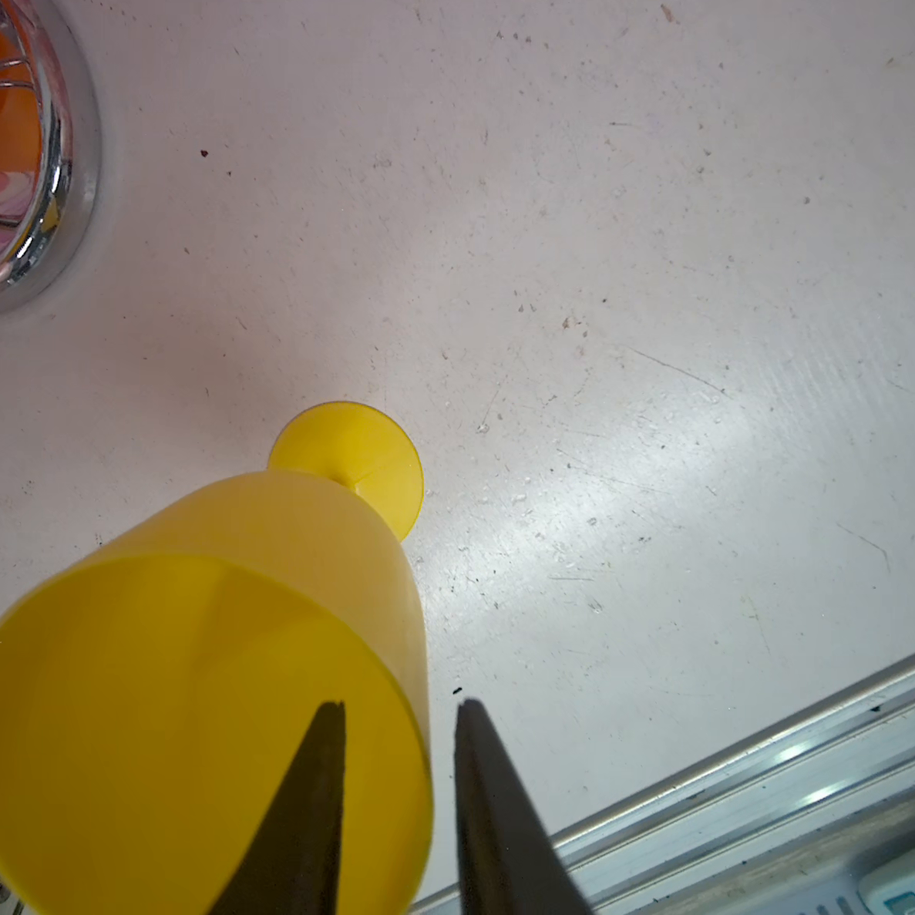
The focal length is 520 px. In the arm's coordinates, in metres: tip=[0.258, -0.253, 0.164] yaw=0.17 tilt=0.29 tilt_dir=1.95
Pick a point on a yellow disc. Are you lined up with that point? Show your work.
Yellow disc: pixel (343, 441)
Spot straight below the gripper: (406, 496)
Error right in the image ≈ -0.029 m
Error up in the image ≈ 0.024 m
Image right, in the arm's axes = (cos(yaw), sin(yaw)) = (cos(0.17), sin(0.17)) = (0.986, 0.169)
Image up, in the arm's axes = (-sin(yaw), cos(yaw)) = (-0.169, 0.986)
Move = error right * image right + error up * image up = -0.029 * (0.986, 0.169) + 0.024 * (-0.169, 0.986) = (-0.033, 0.019) m
Goal = tip + move = (0.258, -0.253) + (-0.033, 0.019) = (0.225, -0.234) m
Length of the move = sqrt((-0.033)^2 + 0.019^2) = 0.038 m
Lined up (within 0.02 m)? 0.038 >= 0.02, so no
